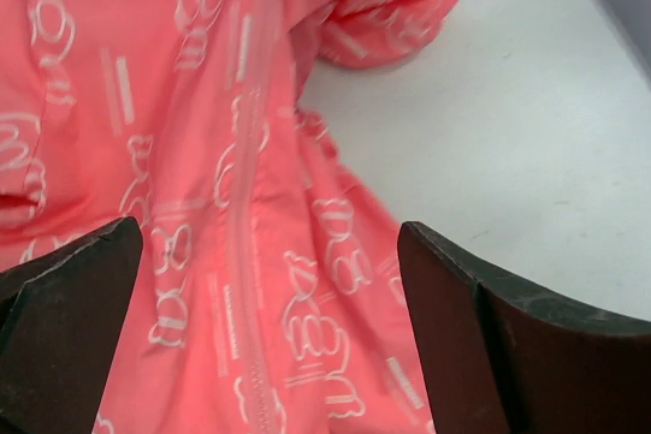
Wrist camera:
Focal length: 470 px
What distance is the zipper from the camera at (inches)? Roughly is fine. 10
